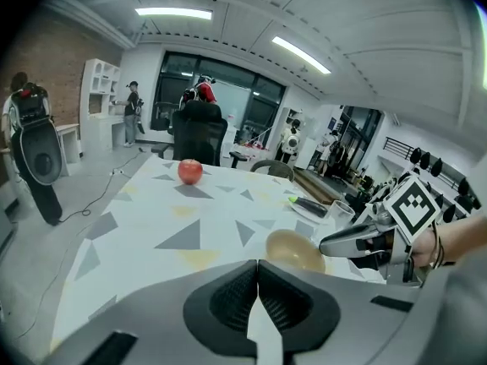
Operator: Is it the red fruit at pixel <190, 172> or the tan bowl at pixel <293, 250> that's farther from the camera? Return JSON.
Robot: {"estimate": "red fruit"}
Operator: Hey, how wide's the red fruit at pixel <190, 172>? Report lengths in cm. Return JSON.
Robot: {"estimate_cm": 7.5}
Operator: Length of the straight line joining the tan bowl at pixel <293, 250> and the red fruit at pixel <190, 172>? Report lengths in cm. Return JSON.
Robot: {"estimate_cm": 34.9}
